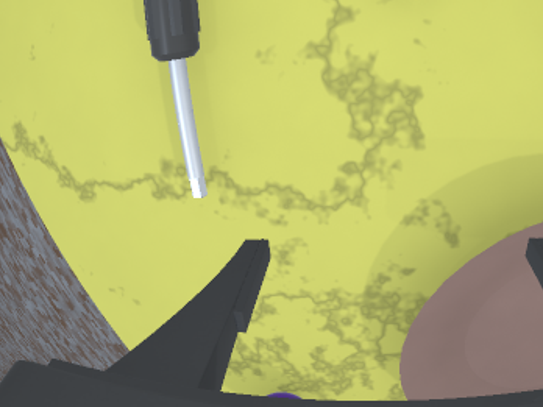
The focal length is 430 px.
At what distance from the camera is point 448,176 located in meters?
0.184

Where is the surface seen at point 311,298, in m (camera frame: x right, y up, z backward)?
(0.021, -0.052, -0.229)

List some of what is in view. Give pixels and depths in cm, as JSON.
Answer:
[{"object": "plate", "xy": [514, 318], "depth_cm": 20.5}, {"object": "screwdriver", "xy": [173, 21], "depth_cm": 16.0}]

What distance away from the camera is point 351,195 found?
0.651 feet

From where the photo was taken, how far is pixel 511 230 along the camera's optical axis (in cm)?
18.8

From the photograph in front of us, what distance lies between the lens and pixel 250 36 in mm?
178

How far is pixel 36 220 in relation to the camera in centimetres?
109.7

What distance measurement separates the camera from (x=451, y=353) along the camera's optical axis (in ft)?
0.715

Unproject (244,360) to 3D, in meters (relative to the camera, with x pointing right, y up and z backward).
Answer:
(-0.020, -0.100, -0.262)

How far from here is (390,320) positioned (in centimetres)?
22.5

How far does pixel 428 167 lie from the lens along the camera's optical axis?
0.184 m
